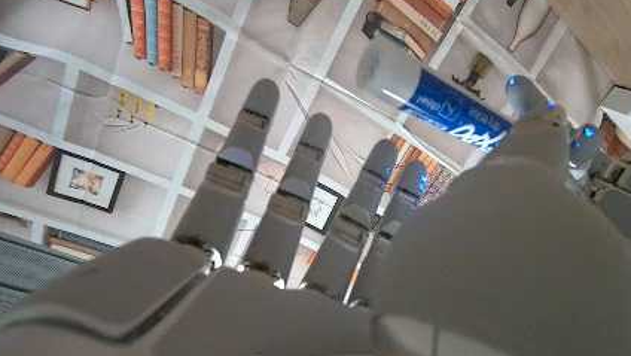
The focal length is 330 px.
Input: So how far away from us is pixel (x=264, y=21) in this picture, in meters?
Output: Depth: 0.557 m.
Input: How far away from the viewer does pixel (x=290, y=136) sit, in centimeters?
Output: Estimated at 63.1 cm.
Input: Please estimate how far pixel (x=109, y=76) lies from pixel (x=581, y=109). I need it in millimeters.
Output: 888 mm
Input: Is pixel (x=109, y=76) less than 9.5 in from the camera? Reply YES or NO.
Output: NO
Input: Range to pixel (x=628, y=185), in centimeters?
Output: About 19.9 cm.
